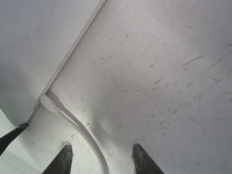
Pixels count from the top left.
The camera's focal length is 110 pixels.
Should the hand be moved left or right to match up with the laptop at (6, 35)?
Left.

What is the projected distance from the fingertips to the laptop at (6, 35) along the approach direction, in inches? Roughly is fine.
3 inches.

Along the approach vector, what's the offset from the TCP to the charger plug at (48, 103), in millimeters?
49 millimeters.

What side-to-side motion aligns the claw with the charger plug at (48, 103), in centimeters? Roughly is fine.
Left: 7 centimeters.

